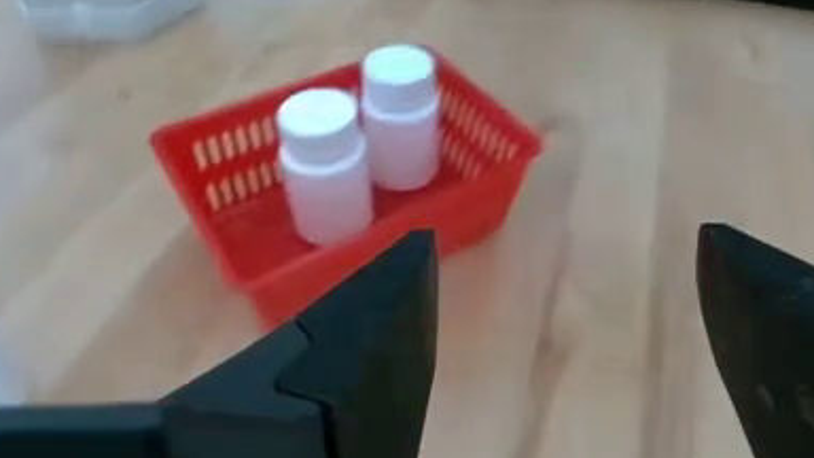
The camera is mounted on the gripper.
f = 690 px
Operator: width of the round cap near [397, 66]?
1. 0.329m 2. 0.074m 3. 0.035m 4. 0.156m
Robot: 3
